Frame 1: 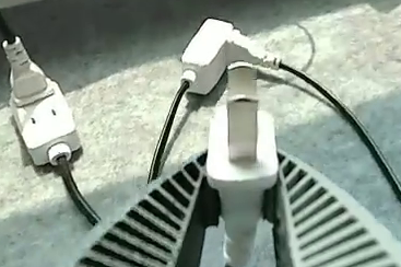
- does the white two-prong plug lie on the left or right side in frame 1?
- Left
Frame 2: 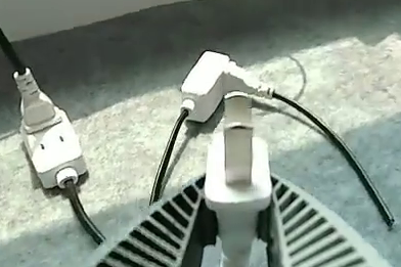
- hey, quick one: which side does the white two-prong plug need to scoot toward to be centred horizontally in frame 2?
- Right
